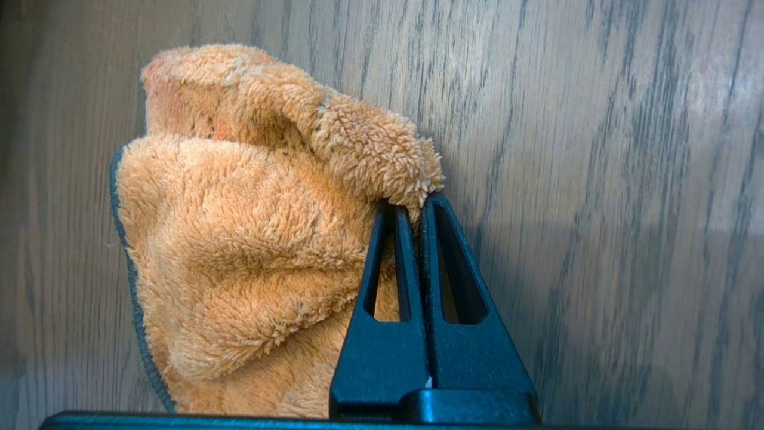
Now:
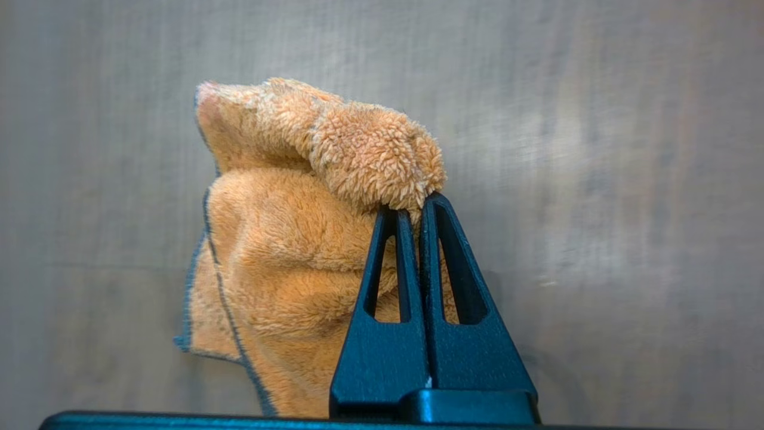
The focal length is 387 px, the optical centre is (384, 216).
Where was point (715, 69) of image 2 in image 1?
out of view
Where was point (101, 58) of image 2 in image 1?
out of view
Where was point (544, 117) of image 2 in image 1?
out of view
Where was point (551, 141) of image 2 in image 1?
out of view
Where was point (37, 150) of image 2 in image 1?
out of view
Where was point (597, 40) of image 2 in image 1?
out of view
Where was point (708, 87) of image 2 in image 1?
out of view
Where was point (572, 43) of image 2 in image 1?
out of view
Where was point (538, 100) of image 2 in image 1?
out of view
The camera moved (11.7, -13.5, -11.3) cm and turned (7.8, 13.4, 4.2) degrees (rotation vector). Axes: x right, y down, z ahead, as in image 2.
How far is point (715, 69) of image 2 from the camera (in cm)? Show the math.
In image 1: out of view, so can't triangulate
Depth ~ 17.2 cm
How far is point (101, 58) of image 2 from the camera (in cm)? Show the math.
In image 1: out of view, so can't triangulate
Depth ~ 21.7 cm
